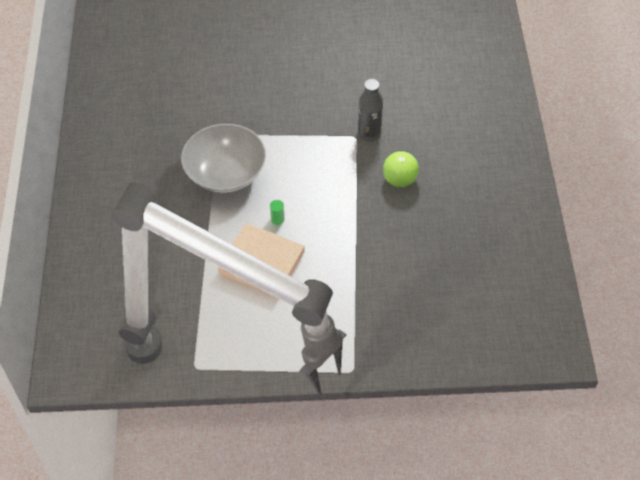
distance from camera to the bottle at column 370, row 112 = 7.8 ft
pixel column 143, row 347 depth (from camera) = 6.9 ft
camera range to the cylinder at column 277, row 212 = 7.5 ft
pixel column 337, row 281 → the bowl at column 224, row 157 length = 1.4 ft
